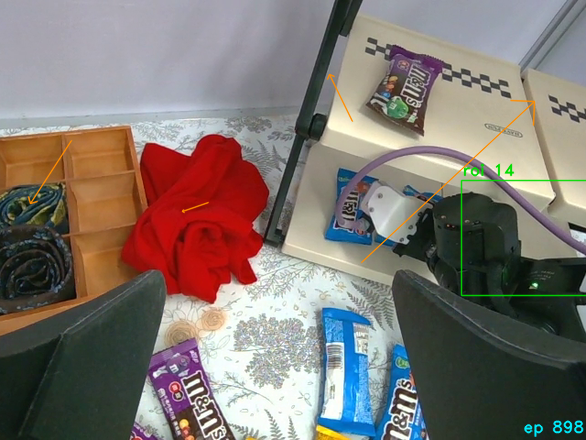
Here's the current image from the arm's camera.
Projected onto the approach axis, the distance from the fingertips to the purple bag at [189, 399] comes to 4.0 cm.
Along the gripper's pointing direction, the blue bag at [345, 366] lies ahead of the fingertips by 8.4 cm.
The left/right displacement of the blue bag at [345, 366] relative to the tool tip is 7.0 cm right.
